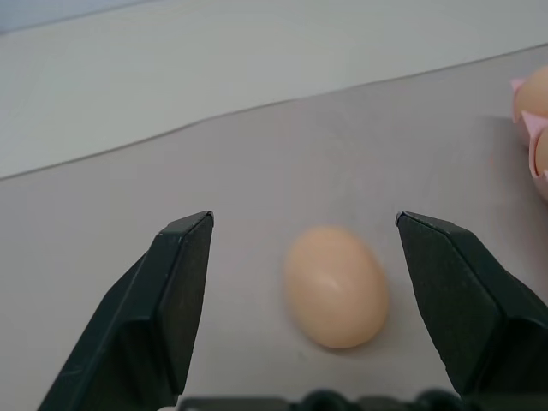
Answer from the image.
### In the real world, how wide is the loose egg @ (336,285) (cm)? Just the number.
4.0

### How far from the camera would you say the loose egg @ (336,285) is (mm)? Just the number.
121

